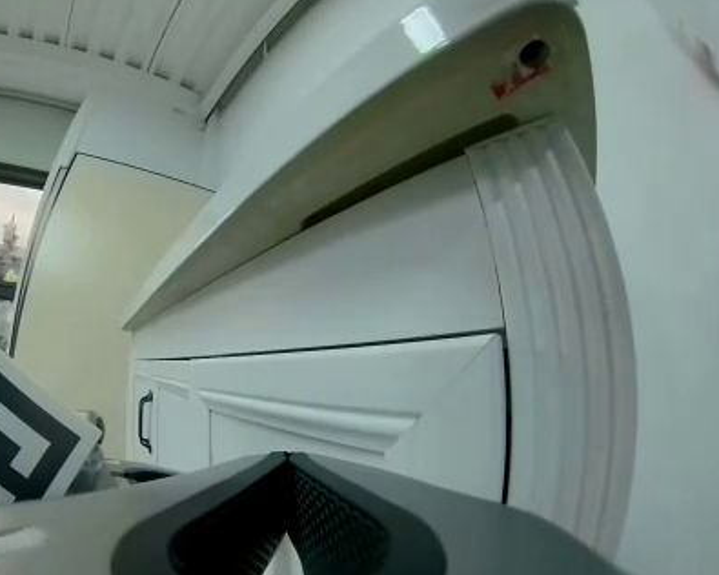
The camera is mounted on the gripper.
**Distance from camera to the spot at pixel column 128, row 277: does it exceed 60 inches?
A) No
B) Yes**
A)

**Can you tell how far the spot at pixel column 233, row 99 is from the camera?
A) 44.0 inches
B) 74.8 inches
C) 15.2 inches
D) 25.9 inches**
B)

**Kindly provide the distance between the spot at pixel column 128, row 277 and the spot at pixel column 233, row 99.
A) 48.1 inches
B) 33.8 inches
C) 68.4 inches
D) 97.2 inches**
C)

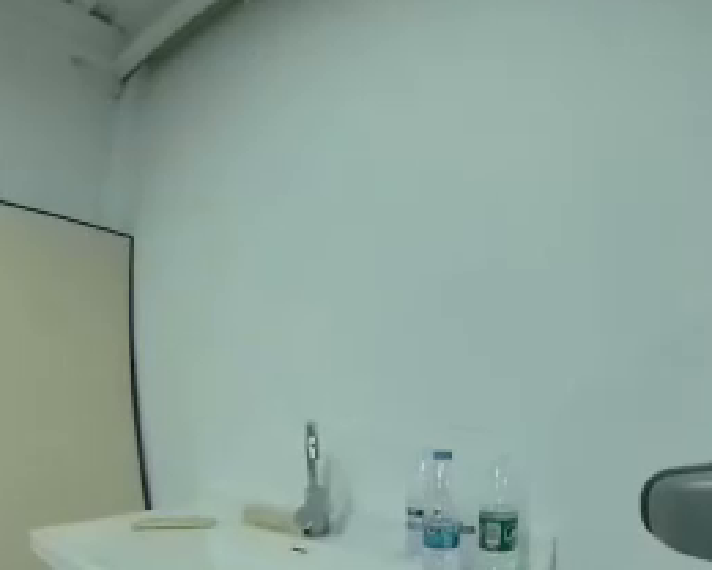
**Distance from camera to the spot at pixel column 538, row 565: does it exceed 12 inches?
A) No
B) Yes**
B)

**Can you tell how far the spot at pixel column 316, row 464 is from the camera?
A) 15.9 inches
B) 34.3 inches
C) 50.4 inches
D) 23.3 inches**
B)

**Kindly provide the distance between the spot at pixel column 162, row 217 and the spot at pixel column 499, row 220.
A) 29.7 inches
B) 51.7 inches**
B)

